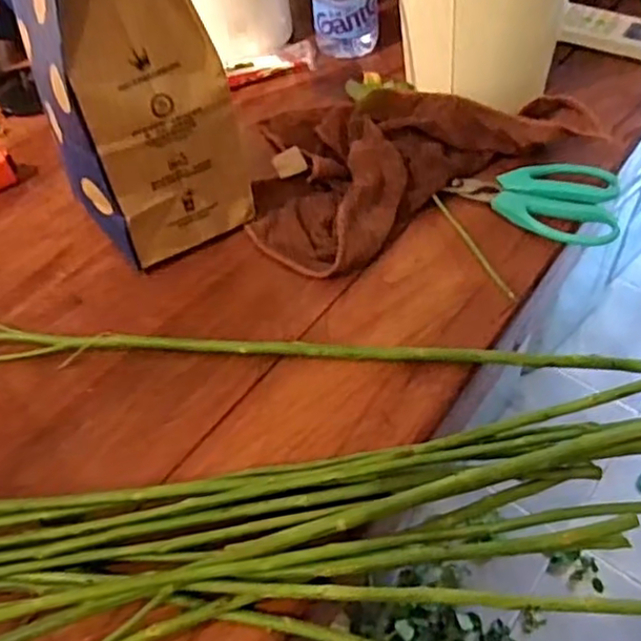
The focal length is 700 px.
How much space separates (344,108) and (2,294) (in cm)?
31.3

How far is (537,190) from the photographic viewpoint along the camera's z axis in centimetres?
53.5

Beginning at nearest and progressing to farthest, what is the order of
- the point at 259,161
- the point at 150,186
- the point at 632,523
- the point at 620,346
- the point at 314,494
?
the point at 632,523, the point at 314,494, the point at 150,186, the point at 259,161, the point at 620,346

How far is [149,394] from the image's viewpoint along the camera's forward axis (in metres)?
0.45

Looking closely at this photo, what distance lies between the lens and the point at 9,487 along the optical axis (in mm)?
412

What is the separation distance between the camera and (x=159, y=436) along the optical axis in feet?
1.41

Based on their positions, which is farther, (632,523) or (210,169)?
(210,169)

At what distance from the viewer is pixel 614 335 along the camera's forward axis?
1.40 meters

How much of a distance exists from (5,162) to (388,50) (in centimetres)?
37.6

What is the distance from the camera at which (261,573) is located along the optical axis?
341 mm

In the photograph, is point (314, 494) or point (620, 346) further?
point (620, 346)

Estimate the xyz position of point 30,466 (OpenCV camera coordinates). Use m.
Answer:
(-0.168, 0.085, 0.422)

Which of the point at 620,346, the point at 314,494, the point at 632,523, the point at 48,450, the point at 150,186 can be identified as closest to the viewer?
the point at 632,523

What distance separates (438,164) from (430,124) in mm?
49

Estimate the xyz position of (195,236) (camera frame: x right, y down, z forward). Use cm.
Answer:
(-9.1, -6.2, 52.2)

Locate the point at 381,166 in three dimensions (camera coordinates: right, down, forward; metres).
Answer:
(0.047, -0.117, 0.524)

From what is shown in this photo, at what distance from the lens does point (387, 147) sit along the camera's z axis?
0.53 m

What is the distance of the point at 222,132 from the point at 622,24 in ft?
1.48

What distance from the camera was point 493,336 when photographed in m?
0.46

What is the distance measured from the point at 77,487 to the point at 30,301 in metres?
0.16

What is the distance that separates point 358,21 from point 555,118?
0.23 metres

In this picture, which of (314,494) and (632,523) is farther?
(314,494)

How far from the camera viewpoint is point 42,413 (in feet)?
1.45
